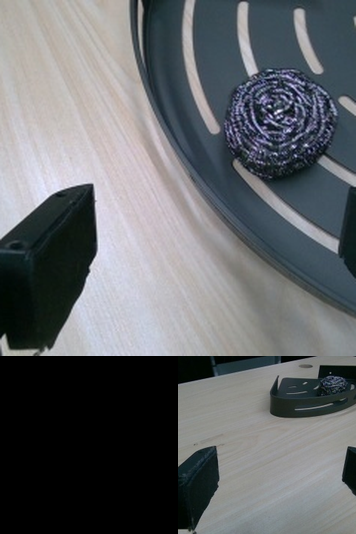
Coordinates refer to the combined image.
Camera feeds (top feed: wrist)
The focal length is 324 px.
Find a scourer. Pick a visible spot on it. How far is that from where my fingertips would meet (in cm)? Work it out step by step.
Where the fingertips would meet: at (211, 196), depth ≈ 11.2 cm
Scourer: at (279, 122), depth ≈ 16.4 cm
Forward = object depth - fingertip depth = 16.4 - 11.2 = 5.2 cm
Right of the fingertips ≈ 3.9 cm
Down from the fingertips ≈ -3.5 cm
Distance = √(forward² + right² + down²) = √(5.2² + 3.9² + (-3.5)²) = 7.4 cm
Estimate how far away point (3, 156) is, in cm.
22.6
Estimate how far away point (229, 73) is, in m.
0.222
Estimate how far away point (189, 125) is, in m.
0.214
